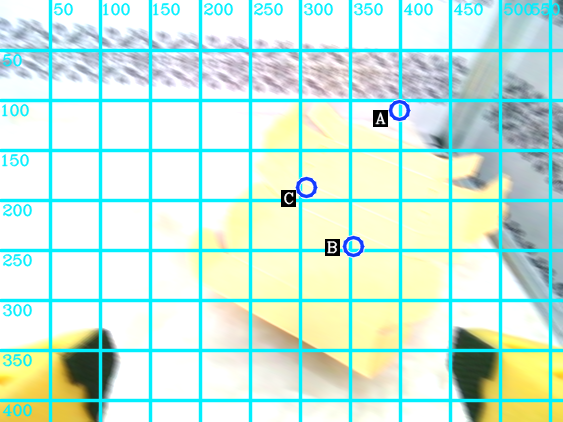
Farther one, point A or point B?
point A

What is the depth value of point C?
39.7 centimetres

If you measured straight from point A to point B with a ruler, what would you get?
28.3 centimetres

